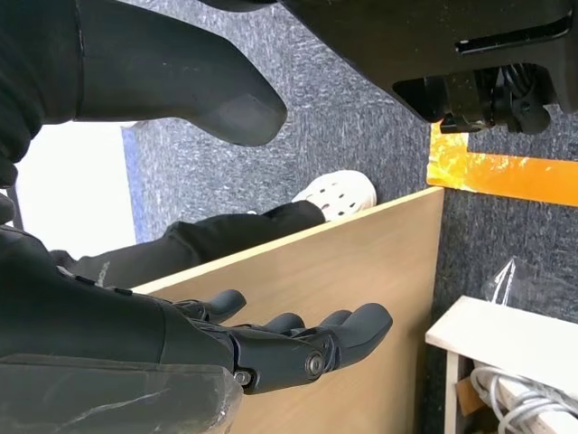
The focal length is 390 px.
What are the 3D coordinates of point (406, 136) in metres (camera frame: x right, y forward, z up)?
(0.188, 0.624, 0.127)

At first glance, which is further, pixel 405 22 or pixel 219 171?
pixel 219 171

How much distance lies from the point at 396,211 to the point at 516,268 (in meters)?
0.205

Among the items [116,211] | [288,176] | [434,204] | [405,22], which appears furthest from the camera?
[116,211]

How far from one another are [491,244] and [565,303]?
11.7 centimetres

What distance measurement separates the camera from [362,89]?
664mm

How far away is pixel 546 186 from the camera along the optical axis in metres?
0.510

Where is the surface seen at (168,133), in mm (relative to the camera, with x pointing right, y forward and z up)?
(-341, 1100, 236)

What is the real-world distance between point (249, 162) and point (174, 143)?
1.049 ft

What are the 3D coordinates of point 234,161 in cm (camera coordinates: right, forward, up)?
(-12.9, 92.2, 13.1)

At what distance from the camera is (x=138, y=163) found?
1252 mm

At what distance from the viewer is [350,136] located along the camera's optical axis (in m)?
0.694

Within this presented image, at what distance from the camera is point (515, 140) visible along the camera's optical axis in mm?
525

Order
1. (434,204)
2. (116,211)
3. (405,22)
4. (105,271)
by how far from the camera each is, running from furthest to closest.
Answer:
(116,211) > (434,204) > (105,271) > (405,22)

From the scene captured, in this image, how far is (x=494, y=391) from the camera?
1.502 ft

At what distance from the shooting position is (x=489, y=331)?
503mm

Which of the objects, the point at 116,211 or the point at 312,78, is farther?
the point at 116,211

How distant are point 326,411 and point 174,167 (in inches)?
33.46

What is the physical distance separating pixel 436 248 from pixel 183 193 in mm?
725

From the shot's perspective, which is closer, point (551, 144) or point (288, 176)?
point (551, 144)

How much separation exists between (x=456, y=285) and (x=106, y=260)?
0.501 meters

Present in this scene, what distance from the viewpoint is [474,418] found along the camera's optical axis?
0.493 m

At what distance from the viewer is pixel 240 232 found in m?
0.509
